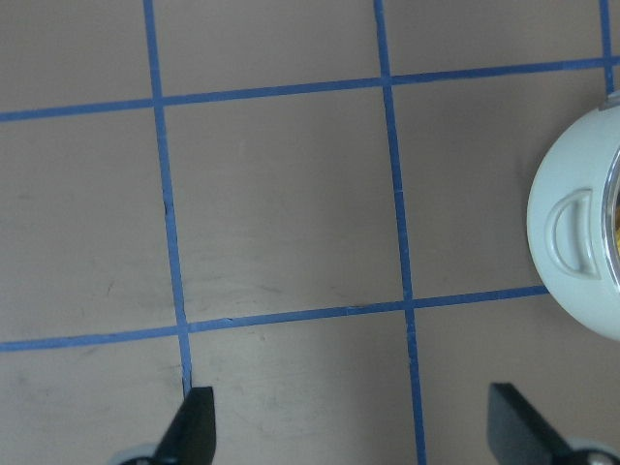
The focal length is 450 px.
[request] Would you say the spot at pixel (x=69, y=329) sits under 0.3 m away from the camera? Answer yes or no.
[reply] no
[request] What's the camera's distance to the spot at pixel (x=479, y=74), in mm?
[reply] 477 mm
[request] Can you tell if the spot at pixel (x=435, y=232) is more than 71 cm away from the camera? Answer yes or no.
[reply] no
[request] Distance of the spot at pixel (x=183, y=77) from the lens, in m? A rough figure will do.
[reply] 0.47 m
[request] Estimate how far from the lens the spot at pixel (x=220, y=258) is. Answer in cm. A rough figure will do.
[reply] 47 cm
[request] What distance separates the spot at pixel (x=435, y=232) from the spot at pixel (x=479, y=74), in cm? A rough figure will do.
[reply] 17 cm
